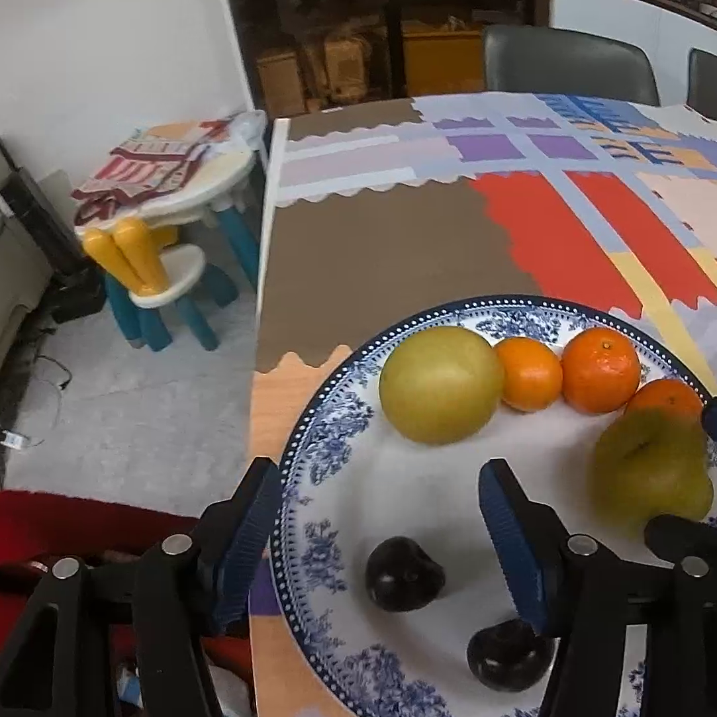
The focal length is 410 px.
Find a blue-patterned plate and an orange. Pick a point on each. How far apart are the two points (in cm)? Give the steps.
Blue-patterned plate: at (359, 484), depth: about 16.1 cm
Orange: at (533, 368), depth: about 16.0 cm
Offset in the image plane: about 8.6 cm
Depth offset = 16.1 - 16.0 = 0.1 cm
Straight-line distance = sqrt(offset in the image plane^2 + depth offset^2) = sqrt(8.6^2 + 0.1^2) = 8.6 cm
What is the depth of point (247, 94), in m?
0.903
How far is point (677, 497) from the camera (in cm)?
9.6
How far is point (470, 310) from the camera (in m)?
0.204
